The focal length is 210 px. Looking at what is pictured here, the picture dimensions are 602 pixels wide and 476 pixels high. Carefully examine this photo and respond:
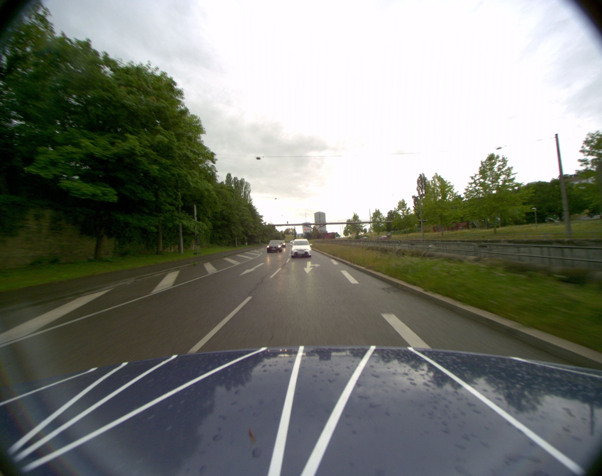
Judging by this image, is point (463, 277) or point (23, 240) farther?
point (23, 240)

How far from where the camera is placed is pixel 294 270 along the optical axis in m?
11.4

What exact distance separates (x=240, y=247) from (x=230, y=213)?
6.72 m

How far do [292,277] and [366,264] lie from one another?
3.87m

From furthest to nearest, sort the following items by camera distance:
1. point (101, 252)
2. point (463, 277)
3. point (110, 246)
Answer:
point (110, 246)
point (101, 252)
point (463, 277)

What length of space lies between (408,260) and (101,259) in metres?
18.3

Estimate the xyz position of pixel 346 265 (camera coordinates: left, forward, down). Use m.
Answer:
(-2.61, 12.48, 1.46)

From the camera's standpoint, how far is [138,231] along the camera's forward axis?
63.6 ft

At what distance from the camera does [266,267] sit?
42.5 feet

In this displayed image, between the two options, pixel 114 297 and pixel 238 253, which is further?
pixel 238 253

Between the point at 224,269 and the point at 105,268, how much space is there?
272 inches

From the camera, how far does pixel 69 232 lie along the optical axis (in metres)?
13.3

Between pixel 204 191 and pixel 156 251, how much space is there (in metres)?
7.20

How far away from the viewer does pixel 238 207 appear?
40579 millimetres

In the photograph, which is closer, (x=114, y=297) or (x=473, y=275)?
(x=473, y=275)

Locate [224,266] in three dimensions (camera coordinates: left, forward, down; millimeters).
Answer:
(5373, 14545, 1762)

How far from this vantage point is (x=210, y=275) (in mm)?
10614

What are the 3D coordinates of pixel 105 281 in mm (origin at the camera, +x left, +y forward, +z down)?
(8311, 8909, 1747)

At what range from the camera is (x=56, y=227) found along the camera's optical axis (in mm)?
12626

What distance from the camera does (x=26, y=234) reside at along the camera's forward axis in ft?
36.6

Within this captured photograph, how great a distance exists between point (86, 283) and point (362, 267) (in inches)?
464

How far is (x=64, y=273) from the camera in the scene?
10.3 meters

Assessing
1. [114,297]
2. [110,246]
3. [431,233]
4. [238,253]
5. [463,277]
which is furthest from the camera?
[431,233]
